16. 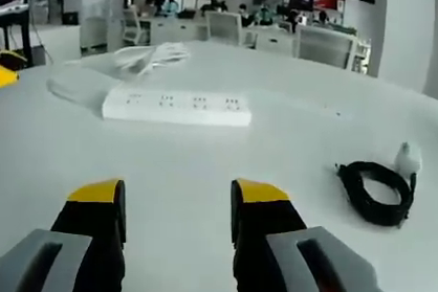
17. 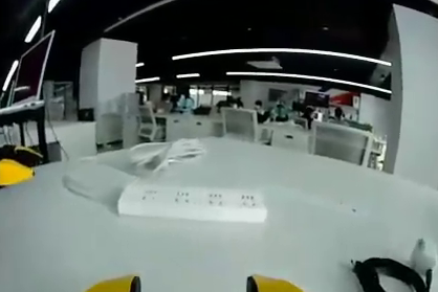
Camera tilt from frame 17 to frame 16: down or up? down
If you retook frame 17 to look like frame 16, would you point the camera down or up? down
